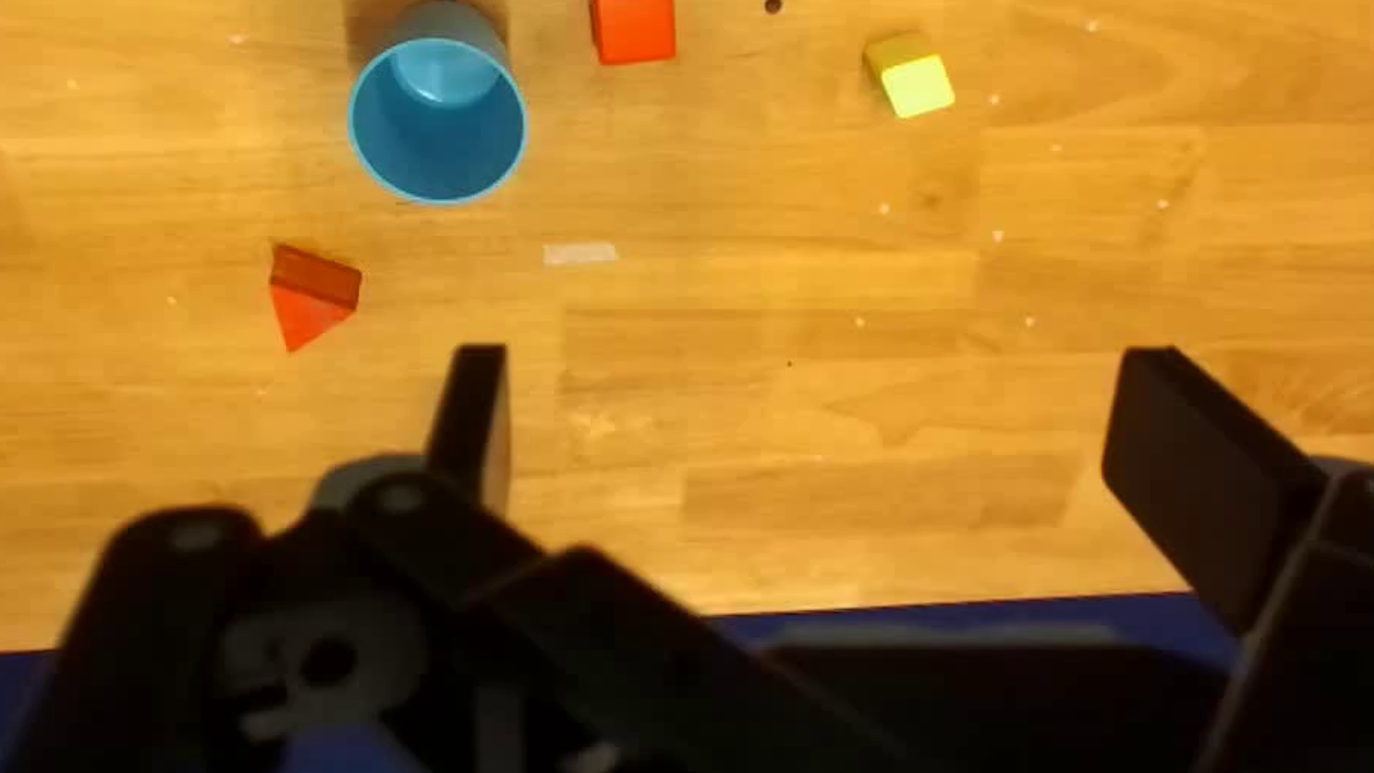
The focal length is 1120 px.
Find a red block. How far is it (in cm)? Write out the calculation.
Position in the image: (632, 9)
Opposite edges: (590, 19), (672, 9)
Apparent size = √((672 - 590)² + (19 - 9)²) = 83 px
Real size ≈ 3.9 cm
Depth = focal length · real size / apparent size = 1120 · 3.9 / 83 = 52.6 cm
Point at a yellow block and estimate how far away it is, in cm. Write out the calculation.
Position in the image: (901, 58)
Opposite edges: (891, 37), (929, 111)
Apparent size = √((929 - 891)² + (111 - 37)²) = 83 px
Real size ≈ 4.3 cm
Depth = focal length · real size / apparent size = 1120 · 4.3 / 83 = 58.0 cm
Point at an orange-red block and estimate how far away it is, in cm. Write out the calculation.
Position in the image: (314, 283)
Opposite edges: (305, 343), (318, 258)
Apparent size = √((318 - 305)² + (343 - 258)²) = 86 px
Real size ≈ 4.9 cm
Depth = focal length · real size / apparent size = 1120 · 4.9 / 86 = 63.8 cm
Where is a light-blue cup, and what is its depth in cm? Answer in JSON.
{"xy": [435, 96], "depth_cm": 57.2}
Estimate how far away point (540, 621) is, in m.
0.09
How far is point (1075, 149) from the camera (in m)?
0.62
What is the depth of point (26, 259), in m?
0.61
